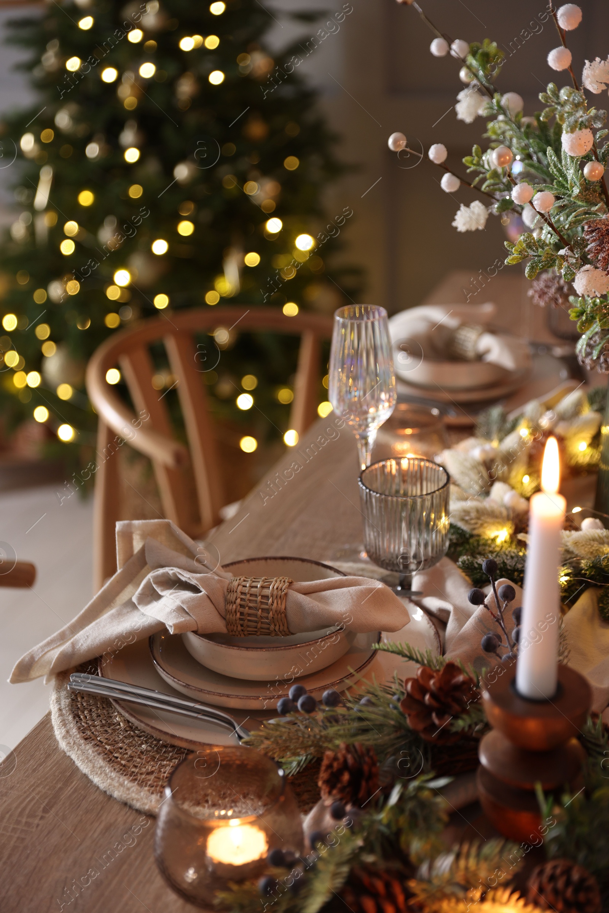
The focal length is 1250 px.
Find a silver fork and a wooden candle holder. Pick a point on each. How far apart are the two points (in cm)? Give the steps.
Silver fork: at (153, 699), depth ≈ 96.2 cm
Wooden candle holder: at (530, 749), depth ≈ 78.2 cm
Gap across the image ≈ 25.7 cm
Depth gap = 96.2 − 78.2 = 18.0 cm
Distance = √(gap across the image² + depth gap²) = √(25.7² + 18.0²) = 31.4 cm
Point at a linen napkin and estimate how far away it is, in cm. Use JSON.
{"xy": [193, 600], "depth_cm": 99.0}
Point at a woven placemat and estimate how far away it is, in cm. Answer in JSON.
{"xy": [128, 749], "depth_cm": 95.8}
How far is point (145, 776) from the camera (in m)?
0.932
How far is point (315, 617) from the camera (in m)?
0.985
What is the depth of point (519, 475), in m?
1.258
